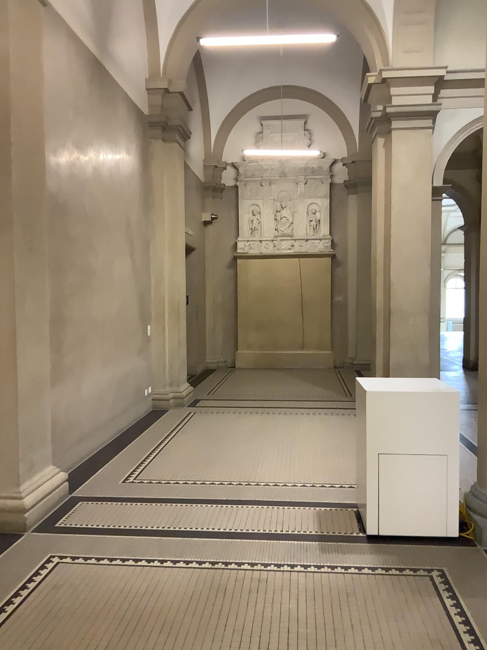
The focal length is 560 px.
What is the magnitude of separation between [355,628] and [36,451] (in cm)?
267

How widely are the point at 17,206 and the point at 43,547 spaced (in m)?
2.31

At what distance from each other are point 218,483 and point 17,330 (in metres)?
2.10

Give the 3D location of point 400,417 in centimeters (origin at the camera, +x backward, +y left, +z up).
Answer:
(-372, -104, -61)

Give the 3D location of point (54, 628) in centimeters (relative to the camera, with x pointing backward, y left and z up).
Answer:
(-279, 93, -149)

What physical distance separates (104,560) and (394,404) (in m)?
2.09

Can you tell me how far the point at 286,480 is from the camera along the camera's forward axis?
4.88m

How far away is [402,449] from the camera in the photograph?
373 centimetres

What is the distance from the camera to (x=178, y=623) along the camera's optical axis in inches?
111

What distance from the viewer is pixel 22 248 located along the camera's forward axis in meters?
3.99

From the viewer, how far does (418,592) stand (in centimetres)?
308

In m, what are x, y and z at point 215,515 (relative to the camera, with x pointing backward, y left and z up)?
(-4.20, 0.21, -1.41)

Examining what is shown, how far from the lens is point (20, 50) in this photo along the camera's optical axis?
13.3 feet

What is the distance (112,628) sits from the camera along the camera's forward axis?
2.77 meters

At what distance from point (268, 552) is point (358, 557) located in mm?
557

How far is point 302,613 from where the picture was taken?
2.89 meters

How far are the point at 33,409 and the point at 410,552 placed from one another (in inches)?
111

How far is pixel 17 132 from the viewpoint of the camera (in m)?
3.97
